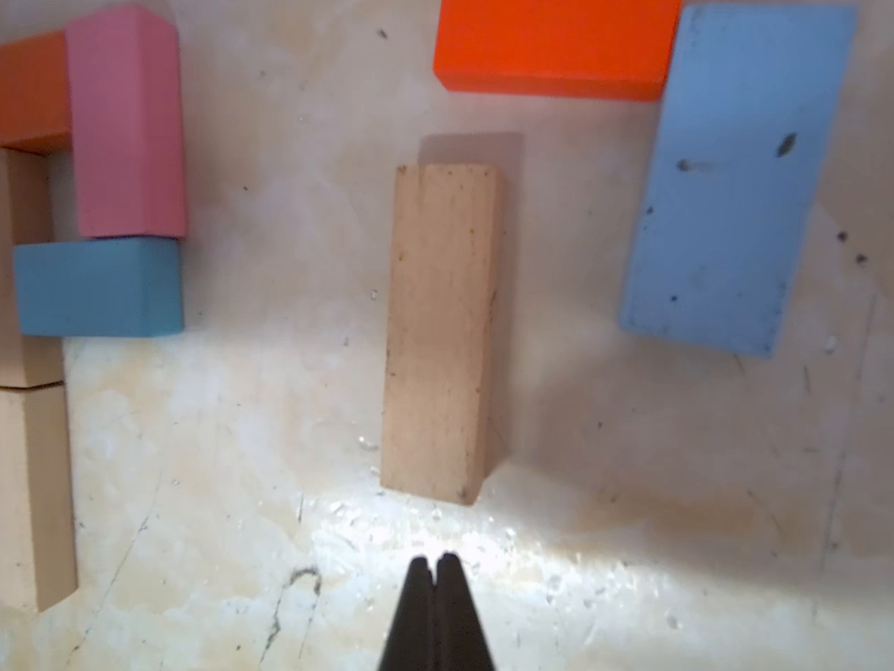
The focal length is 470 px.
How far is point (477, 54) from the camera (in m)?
0.105
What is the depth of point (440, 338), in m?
0.111
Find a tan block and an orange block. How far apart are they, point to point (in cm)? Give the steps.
Tan block: at (439, 332), depth: about 11.1 cm
Orange block: at (561, 19), depth: about 9.9 cm
Offset across the image: about 6.7 cm
Depth offset = 11.1 - 9.9 = 1.2 cm
Distance = sqrt(offset across the image^2 + depth offset^2) = sqrt(6.7^2 + 1.2^2) = 6.8 cm
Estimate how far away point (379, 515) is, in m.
0.136
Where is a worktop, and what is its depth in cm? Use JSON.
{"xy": [654, 564], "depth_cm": 11.3}
